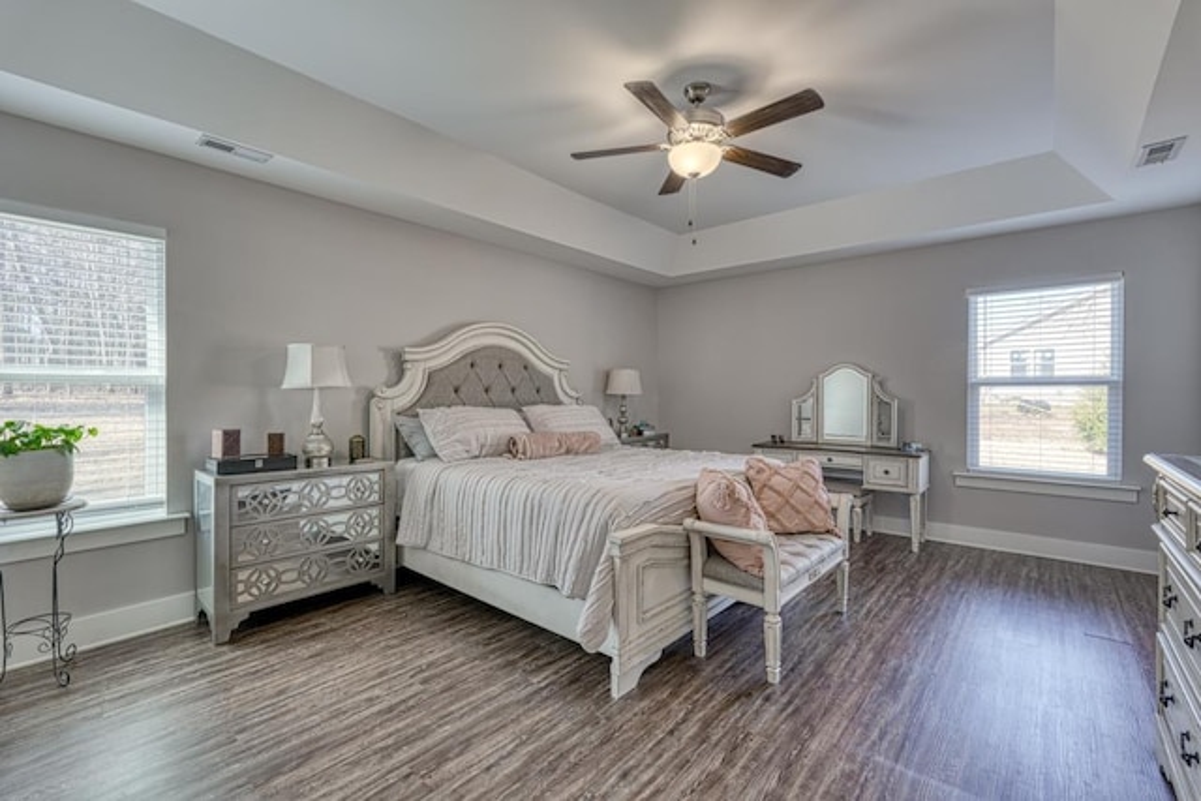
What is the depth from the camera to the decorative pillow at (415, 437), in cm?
380.7
